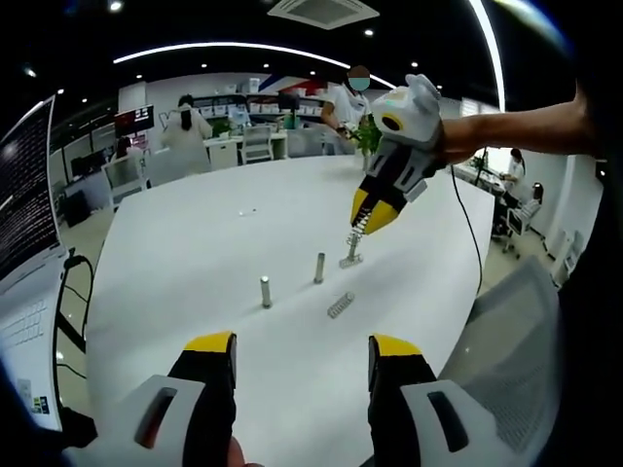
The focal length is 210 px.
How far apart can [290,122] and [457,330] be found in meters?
4.494

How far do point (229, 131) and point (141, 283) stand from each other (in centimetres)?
364.2

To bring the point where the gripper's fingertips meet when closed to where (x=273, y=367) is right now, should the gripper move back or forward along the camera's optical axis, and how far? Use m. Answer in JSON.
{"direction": "forward", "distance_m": 0.107}

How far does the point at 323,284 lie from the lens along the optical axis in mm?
351

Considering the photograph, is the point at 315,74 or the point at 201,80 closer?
the point at 201,80

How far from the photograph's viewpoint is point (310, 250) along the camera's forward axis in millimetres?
434

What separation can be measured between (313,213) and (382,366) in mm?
534

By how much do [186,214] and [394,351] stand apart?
2.124 feet

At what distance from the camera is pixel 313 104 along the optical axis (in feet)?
16.248

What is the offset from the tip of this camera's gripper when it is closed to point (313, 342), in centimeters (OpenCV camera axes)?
(0.7, 7.7, 14.1)

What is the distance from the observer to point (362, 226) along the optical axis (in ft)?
0.816

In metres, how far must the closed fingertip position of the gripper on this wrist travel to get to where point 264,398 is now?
0.150

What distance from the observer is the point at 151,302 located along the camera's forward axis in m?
0.278

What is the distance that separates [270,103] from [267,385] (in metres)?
6.225

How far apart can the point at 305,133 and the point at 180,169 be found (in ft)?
8.298

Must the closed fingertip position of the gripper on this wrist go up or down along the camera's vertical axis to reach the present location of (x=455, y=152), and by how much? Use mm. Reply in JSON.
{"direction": "up", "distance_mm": 178}

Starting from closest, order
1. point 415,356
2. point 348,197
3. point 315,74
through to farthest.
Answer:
point 415,356, point 348,197, point 315,74

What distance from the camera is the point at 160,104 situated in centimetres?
343.7

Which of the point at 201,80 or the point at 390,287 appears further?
the point at 201,80

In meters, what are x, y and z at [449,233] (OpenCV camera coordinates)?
(0.450, -0.029, 0.535)

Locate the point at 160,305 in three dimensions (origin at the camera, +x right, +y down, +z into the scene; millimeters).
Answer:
(-251, 106, 277)

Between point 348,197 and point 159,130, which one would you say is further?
point 159,130

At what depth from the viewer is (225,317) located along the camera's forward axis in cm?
28.0

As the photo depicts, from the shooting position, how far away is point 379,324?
0.925 ft

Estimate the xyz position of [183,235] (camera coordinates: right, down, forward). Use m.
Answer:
(-0.313, -0.018, 0.459)

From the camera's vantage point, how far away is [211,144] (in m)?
2.477

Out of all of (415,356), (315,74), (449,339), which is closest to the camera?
(415,356)
